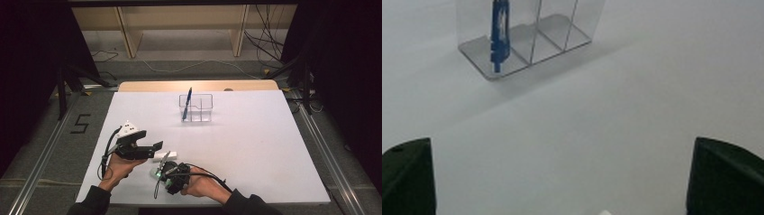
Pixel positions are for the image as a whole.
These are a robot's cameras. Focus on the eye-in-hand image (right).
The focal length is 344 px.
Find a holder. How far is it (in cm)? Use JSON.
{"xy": [536, 7], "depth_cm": 26.1}
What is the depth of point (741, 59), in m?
0.370
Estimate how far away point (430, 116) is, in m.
0.260
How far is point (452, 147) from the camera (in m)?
0.243
